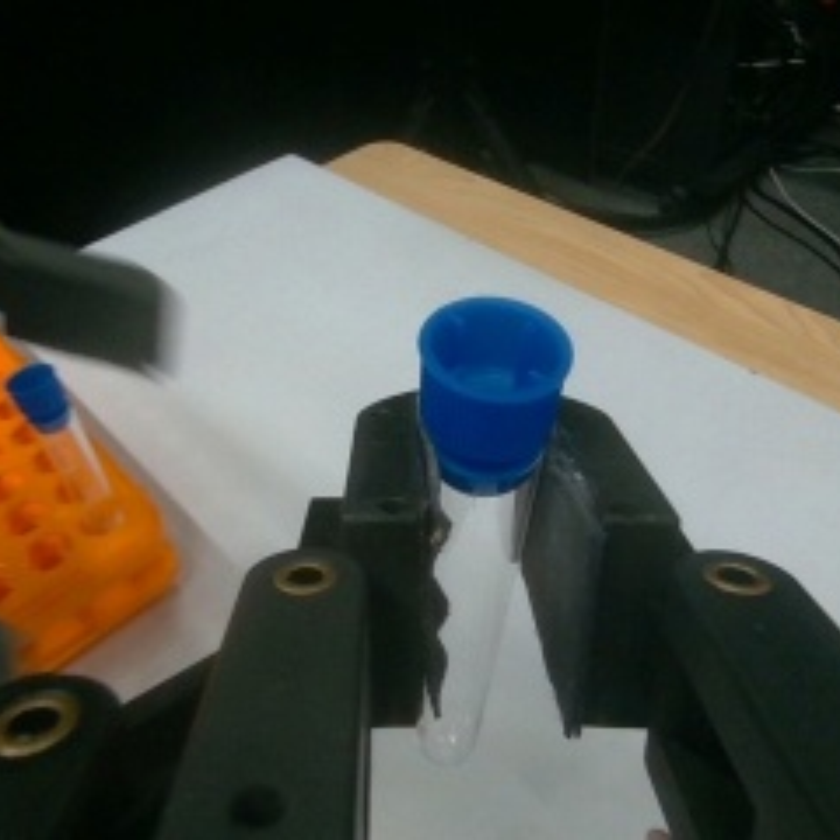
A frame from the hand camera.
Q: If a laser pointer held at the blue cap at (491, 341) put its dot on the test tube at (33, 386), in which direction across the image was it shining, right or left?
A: left
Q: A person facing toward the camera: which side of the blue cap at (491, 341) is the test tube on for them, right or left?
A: right
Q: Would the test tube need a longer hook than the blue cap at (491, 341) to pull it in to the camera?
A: yes
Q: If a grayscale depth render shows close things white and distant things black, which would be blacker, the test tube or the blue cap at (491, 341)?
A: the test tube
